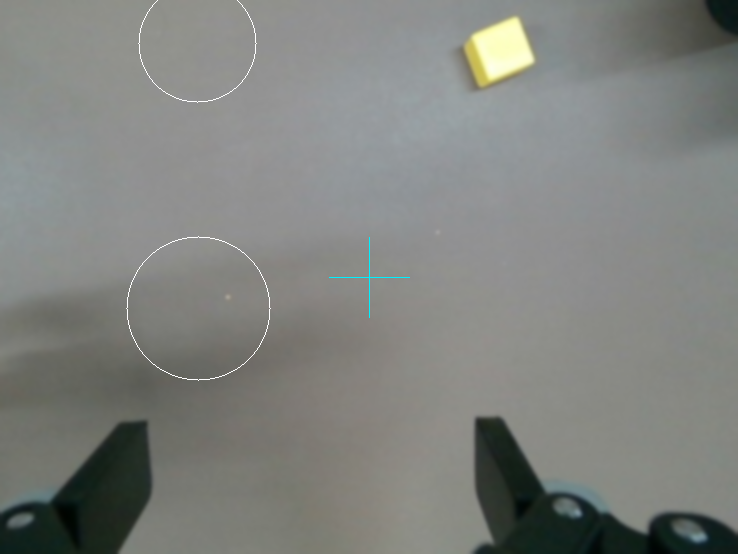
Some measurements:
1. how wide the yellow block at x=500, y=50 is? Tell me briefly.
Close to 0.063 metres.
